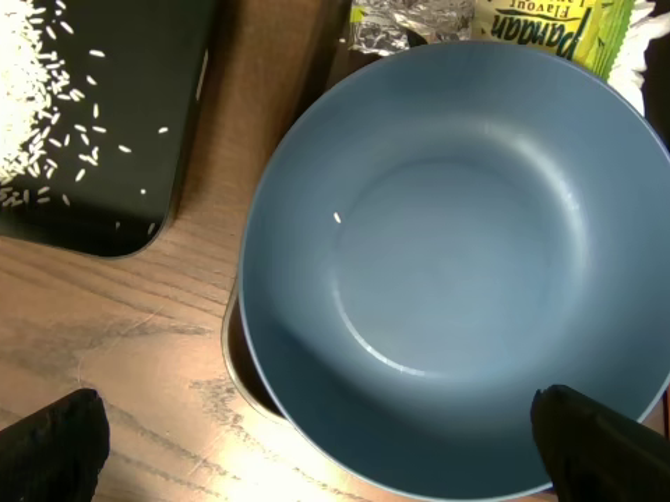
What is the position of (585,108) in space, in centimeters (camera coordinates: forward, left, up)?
(20.9, -11.4, 6.5)

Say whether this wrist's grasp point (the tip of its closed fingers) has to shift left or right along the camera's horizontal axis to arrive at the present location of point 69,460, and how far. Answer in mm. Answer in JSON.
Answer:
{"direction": "left", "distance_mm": 46}

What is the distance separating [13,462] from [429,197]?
20.9 centimetres

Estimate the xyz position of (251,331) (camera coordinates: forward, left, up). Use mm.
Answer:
(194, 36, -35)

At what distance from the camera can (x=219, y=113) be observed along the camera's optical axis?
23.4 centimetres

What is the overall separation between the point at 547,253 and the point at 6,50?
0.301 meters

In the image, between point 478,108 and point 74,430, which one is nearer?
point 74,430

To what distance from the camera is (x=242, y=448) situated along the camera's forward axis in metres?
0.245

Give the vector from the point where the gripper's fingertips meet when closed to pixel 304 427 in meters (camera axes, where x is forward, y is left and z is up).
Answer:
(0.102, 0.009, -0.043)

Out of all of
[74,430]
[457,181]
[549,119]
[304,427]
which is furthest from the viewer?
[457,181]

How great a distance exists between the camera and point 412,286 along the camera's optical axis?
243 millimetres

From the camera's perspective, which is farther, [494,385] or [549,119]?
[494,385]

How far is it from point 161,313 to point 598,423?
212mm

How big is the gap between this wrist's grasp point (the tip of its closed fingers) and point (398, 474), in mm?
130

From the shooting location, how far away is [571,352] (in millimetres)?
238

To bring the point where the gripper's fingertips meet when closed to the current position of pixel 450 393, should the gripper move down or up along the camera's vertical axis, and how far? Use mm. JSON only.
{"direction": "down", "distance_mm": 43}

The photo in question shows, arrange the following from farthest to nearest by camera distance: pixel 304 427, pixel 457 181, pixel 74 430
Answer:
1. pixel 457 181
2. pixel 304 427
3. pixel 74 430

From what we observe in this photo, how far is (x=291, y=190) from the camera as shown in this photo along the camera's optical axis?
207mm

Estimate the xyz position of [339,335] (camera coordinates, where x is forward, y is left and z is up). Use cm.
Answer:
(24.1, -0.2, -4.5)

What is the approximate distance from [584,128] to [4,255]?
29.7 centimetres

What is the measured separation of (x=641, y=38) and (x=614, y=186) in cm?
7.0

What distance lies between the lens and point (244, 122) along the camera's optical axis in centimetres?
23.5

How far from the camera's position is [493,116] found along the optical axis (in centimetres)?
22.9

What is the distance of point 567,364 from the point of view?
23.7cm

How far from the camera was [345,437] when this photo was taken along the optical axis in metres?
0.207

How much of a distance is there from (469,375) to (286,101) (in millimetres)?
176
